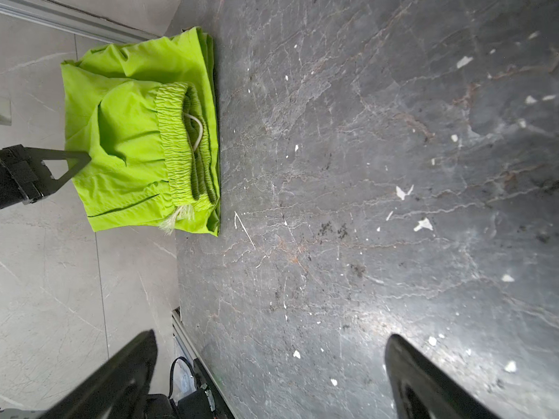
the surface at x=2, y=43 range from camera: 451 mm.
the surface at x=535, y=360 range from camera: 124 mm.
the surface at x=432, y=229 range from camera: 154 mm.
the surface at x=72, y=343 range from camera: 577 mm.
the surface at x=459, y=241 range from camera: 143 mm.
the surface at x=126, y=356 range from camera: 76 mm.
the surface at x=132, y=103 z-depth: 343 mm.
